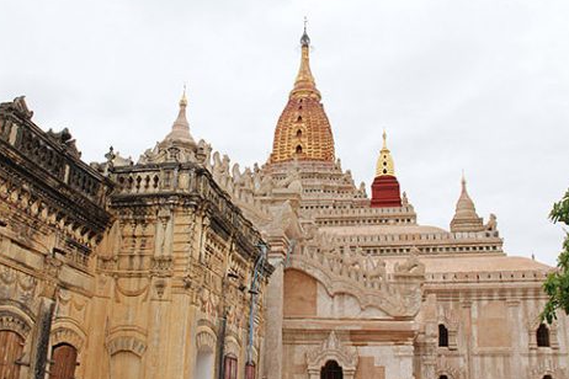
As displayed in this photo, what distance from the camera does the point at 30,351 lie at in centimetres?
1382

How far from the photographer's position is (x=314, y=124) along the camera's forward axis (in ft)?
211

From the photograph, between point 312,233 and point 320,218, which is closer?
point 312,233

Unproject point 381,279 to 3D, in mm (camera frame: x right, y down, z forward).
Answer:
(3561, 3341, 26444)

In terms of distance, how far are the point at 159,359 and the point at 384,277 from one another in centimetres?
1267

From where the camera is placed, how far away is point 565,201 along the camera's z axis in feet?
37.7

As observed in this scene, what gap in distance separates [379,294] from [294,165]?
1347 inches

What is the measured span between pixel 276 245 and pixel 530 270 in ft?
71.4

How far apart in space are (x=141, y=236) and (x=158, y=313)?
75.6 inches

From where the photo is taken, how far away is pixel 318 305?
2634 centimetres

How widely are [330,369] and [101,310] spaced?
11532mm

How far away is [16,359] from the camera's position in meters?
13.5

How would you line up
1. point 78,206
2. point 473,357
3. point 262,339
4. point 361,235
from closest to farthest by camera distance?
point 78,206
point 262,339
point 473,357
point 361,235

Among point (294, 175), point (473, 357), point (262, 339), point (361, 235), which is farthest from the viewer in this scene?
point (361, 235)

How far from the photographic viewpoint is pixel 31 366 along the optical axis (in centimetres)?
1380

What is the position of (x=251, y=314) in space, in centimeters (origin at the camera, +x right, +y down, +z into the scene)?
(-105, 404, 2298)

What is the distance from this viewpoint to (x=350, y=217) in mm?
54489

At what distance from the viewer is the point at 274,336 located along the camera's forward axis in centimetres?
2524

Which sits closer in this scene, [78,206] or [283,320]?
[78,206]

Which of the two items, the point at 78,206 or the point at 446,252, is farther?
the point at 446,252

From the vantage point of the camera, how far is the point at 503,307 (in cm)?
4159

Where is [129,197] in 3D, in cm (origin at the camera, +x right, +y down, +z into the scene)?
(-372, 19, 1704)

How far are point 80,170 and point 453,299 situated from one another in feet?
101
